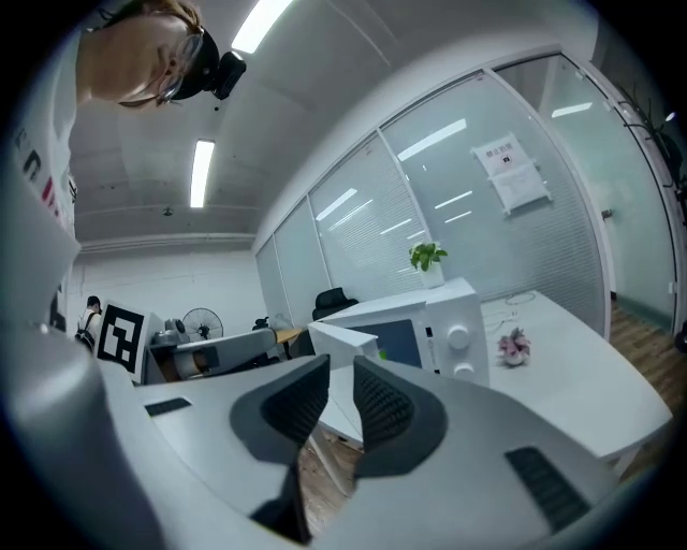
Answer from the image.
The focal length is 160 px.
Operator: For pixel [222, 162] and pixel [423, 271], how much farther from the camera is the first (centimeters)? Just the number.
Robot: 159.3
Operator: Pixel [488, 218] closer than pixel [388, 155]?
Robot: yes
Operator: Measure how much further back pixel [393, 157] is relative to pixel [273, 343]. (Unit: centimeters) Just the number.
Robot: 97.2
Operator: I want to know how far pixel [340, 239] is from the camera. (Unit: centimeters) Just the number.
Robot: 159.6
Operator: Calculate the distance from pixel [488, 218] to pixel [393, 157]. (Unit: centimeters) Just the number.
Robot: 87.5
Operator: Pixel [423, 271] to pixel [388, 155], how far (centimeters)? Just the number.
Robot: 126.0
